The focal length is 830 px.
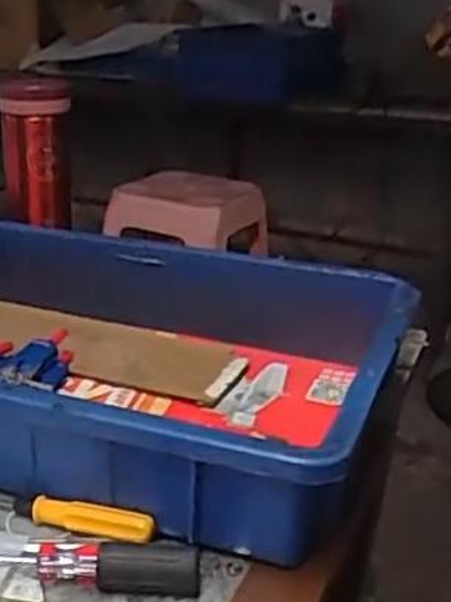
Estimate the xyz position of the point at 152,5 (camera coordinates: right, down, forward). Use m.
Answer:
(-0.223, -0.848, 2.572)

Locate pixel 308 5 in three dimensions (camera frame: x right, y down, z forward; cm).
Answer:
(21.2, -78.7, 245.8)

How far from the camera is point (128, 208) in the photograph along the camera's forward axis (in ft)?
6.329

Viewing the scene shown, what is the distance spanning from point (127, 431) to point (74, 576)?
0.254 feet

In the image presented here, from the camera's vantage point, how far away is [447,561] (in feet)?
4.944

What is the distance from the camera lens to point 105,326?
2.269 ft

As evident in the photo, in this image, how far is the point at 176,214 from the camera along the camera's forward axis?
1.953m

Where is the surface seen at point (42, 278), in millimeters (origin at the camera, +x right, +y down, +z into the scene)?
(-160, -20, 723)

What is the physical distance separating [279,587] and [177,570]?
0.181 feet

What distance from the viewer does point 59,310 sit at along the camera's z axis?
2.363 ft

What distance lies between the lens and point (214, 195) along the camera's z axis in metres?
2.032

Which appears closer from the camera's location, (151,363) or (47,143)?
(151,363)

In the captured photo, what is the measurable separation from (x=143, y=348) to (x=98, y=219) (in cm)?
223.2

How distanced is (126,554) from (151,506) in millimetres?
44

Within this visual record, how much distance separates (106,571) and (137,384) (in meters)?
0.226

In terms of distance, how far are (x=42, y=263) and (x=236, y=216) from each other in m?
1.380

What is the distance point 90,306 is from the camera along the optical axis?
72.3cm

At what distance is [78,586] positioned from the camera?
393 millimetres

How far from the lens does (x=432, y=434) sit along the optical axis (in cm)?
204.5
